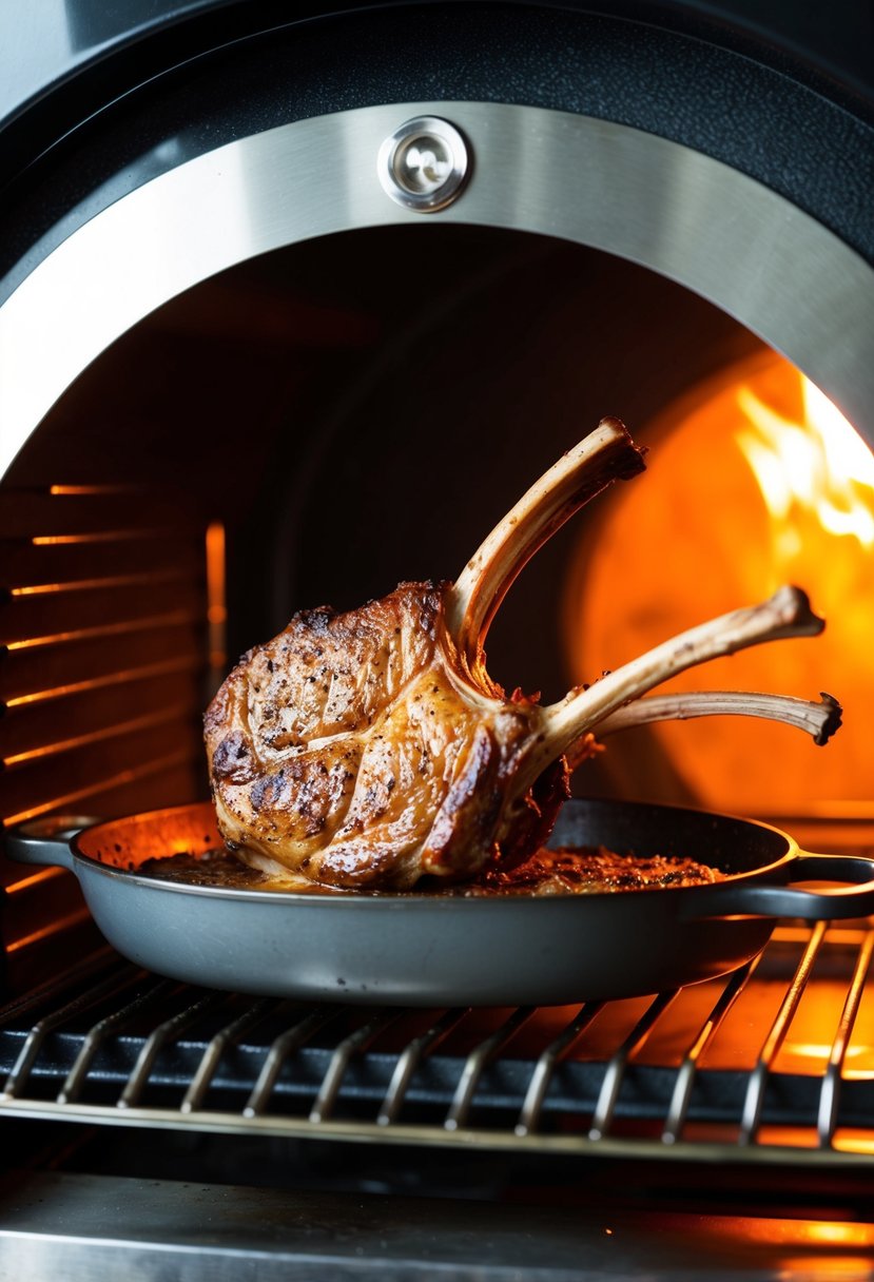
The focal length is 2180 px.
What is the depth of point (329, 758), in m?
0.779
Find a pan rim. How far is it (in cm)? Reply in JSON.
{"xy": [433, 900], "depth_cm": 69.9}
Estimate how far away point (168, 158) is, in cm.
77.9
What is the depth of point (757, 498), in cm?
100.5
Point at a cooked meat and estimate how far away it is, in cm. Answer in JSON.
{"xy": [431, 712], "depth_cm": 76.5}
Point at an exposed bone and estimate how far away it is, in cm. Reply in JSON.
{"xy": [669, 665], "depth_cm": 73.4}
